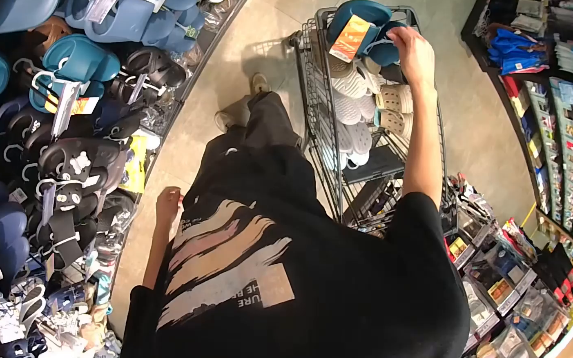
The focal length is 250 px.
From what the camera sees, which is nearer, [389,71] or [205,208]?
[205,208]

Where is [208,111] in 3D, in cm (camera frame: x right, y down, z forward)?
(-45.6, -39.7, 138.7)

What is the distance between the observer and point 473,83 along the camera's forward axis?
157.6cm

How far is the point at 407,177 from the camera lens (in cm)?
43.0

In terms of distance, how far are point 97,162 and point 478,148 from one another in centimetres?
262.3

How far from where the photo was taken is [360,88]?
81.7cm

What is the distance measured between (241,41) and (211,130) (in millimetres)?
551

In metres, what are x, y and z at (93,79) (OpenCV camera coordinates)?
(-0.522, -0.275, 0.495)

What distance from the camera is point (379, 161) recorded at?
97.2 centimetres

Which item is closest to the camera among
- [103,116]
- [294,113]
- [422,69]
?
[422,69]

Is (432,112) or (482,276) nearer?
(432,112)

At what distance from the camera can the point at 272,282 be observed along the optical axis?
0.251 metres

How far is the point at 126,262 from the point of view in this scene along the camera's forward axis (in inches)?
66.17

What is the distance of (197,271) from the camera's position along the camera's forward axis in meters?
0.283

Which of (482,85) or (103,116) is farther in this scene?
(482,85)

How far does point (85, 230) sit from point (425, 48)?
106.4 cm

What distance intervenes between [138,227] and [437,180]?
1749 millimetres

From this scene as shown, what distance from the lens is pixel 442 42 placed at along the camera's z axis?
137.1 cm

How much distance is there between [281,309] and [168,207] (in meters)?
0.512

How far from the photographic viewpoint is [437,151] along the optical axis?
406mm

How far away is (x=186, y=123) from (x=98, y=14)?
3.835 ft

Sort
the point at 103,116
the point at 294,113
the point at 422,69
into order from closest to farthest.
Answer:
the point at 422,69, the point at 103,116, the point at 294,113

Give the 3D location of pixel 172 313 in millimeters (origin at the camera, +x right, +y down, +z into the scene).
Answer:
(-127, 154, 233)
